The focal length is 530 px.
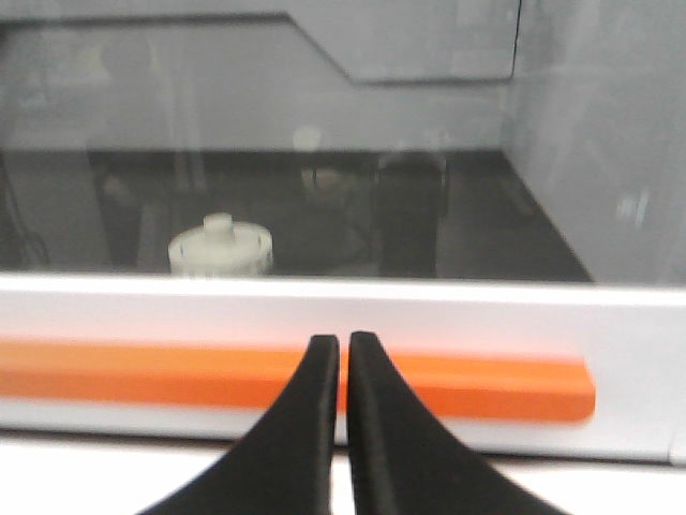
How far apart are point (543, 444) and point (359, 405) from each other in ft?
0.765

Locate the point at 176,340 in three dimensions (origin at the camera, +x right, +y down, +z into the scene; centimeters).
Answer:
(-8.6, 5.2, 27.6)

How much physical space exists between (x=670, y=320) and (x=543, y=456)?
101mm

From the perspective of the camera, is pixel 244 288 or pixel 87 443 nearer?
pixel 244 288

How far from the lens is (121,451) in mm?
301

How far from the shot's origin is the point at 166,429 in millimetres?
304

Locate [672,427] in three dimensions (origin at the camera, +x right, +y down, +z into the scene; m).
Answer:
(0.171, 0.096, 0.273)

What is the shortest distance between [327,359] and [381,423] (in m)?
0.023

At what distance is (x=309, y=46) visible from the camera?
0.926 metres

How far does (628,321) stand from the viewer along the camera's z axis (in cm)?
24.9

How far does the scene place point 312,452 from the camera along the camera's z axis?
0.072 meters

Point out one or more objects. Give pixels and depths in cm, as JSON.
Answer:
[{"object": "orange handle bar", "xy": [430, 381], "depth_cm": 25.2}]

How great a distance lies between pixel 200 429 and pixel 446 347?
148mm

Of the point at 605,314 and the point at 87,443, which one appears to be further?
the point at 87,443

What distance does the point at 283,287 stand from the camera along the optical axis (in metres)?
0.264

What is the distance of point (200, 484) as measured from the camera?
6.4cm

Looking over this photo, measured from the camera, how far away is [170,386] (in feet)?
0.878
